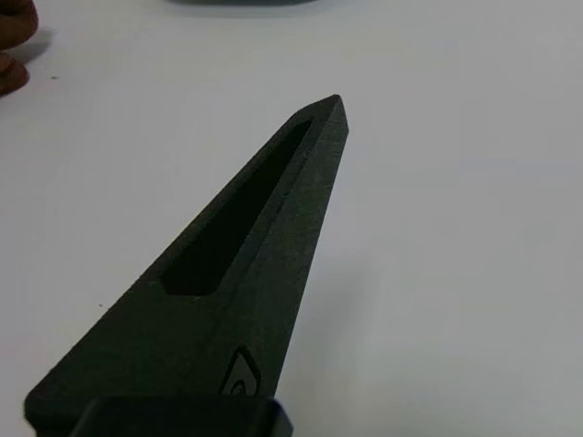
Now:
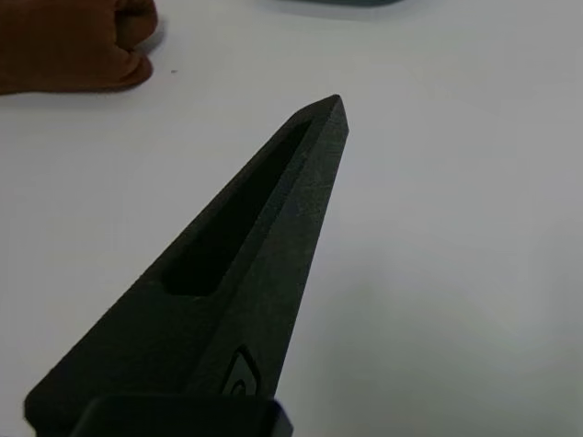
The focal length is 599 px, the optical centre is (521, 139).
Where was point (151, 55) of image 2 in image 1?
[29, 64]
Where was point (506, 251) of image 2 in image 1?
[444, 225]
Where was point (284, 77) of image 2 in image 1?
[186, 74]
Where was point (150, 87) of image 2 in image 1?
[30, 94]
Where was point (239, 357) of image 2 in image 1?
on the gripper
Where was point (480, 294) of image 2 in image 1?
[414, 274]
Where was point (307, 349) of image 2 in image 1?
hidden
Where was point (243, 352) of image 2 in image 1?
on the gripper
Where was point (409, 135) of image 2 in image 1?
hidden
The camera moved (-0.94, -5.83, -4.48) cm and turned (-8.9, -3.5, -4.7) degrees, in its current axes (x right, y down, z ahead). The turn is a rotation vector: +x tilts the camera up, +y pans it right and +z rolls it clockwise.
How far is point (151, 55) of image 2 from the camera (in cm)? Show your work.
Match in image 1: (29, 64)
Lens distortion: too large to triangulate
Depth by eye ≈ 36.0 cm
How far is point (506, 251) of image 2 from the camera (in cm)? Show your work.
Match in image 1: (444, 225)
Lens distortion: small
With the camera's turn undone = (444, 225) rotated by (8.9, 3.5, 4.7) degrees = (479, 126)
Disparity in y = 126 - 251 = -125 px
Pixels from centre = 126 - 139 = -13 px
Depth = (focal length * move down - pixels from centre * move ahead) / disparity = (599 * (-5.83) - (-13) * (-4.48)) / (-125) = (-3492.17 - 58.24) / (-125) = -3550.41 / (-125) = 28.4 cm
